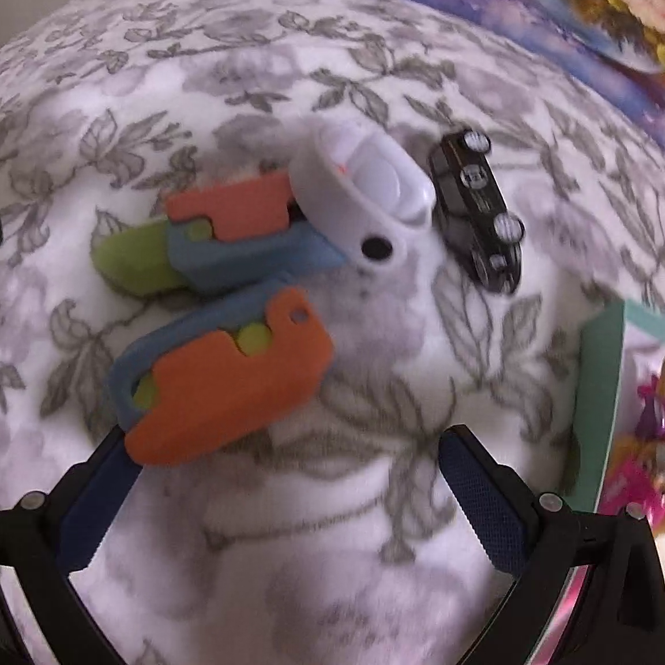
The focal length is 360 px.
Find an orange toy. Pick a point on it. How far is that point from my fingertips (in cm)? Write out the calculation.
Where the fingertips would meet: pixel (291, 419), depth ≈ 12.9 cm
Orange toy: pixel (218, 395), depth ≈ 9.1 cm
Forward = object depth − fingertip depth = 9.1 − 12.9 = -3.8 cm
Right of the fingertips ≈ -1.9 cm
Down from the fingertips ≈ -1.7 cm
Distance = √(forward² + right² + down²) = √((-3.8)² + (-1.9)² + (-1.7)²) = 4.6 cm
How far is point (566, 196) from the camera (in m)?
0.14
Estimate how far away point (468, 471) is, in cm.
8.5
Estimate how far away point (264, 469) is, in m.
0.11
